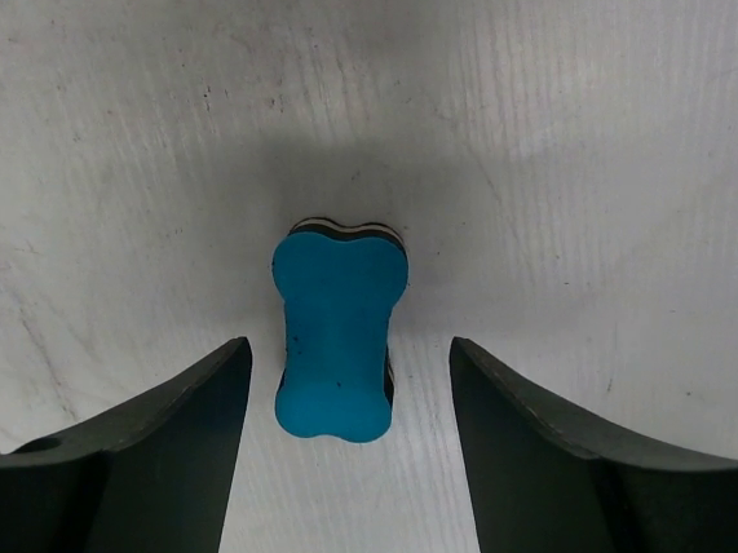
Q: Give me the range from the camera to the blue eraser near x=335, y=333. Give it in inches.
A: 6.0 in from the camera.
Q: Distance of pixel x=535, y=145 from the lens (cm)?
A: I'd estimate 15.5 cm.
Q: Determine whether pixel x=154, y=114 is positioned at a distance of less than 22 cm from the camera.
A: yes
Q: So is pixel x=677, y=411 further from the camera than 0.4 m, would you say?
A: no
